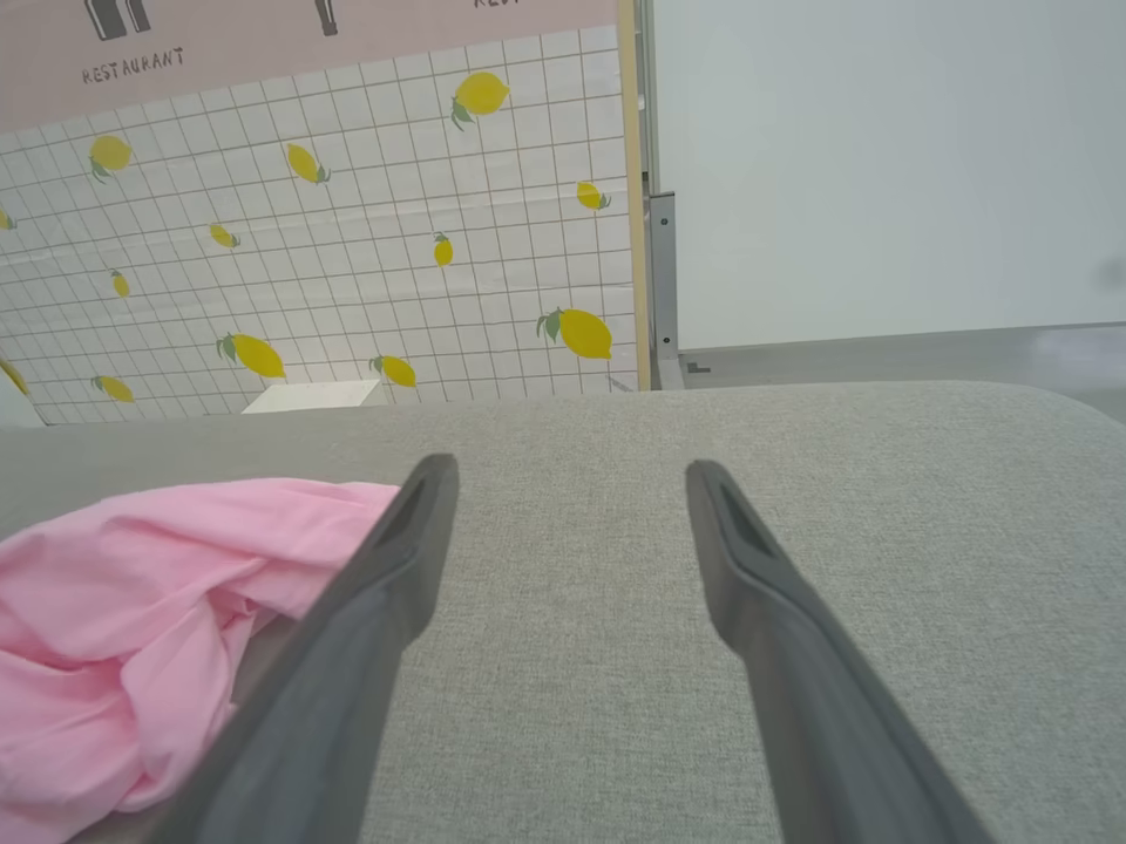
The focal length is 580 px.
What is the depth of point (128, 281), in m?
0.976
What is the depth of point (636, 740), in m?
0.208
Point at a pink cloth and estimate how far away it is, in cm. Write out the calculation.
Pixel: (17, 687)
Endpoints: (47, 522), (148, 806)
Apparent size = sqrt((148 - 47)^2 + (806 - 522)^2) = 301 px
Actual size ≈ 10.9 cm
Depth = focal length * actual size / apparent size = 580 * 10.9 / 301 = 21.0 cm
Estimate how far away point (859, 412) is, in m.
0.378
